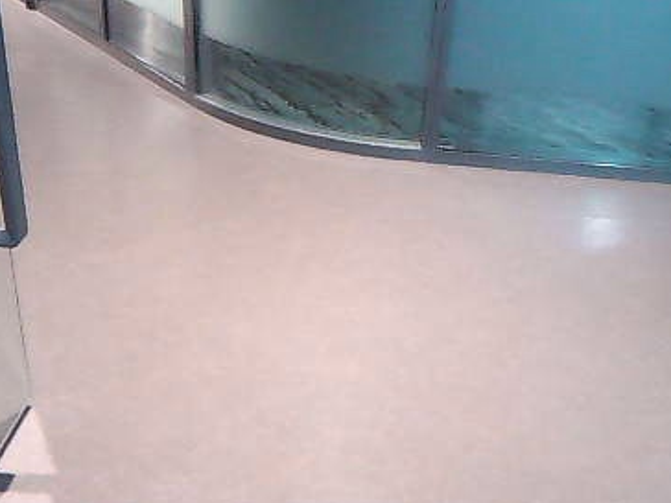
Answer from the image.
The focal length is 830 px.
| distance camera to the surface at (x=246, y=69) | 2.662 m |
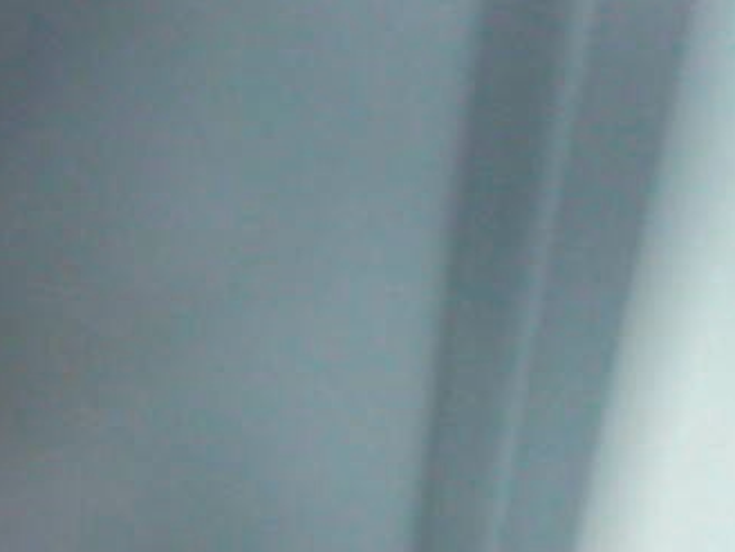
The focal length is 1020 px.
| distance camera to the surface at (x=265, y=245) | 0.315 m |
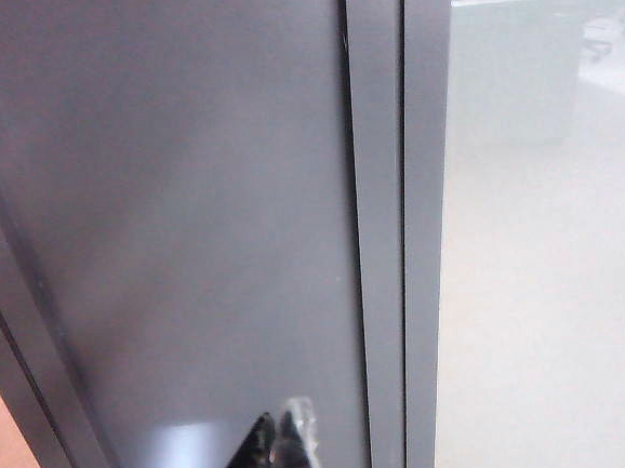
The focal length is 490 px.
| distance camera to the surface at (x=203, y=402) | 0.395 m |
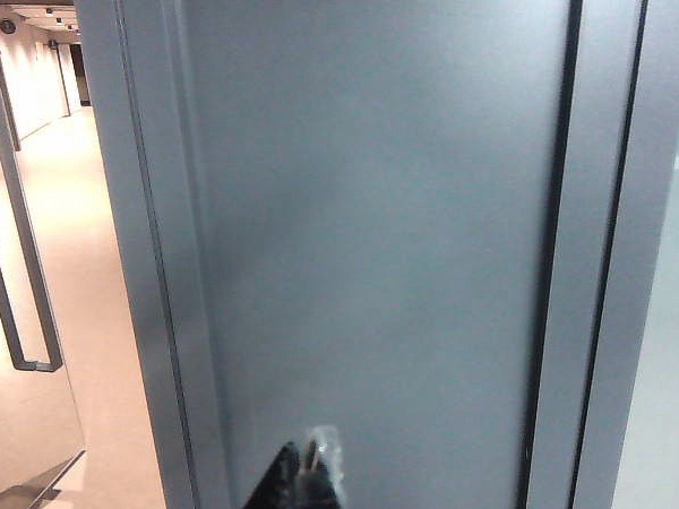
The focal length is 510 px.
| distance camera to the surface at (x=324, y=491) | 0.083 m |
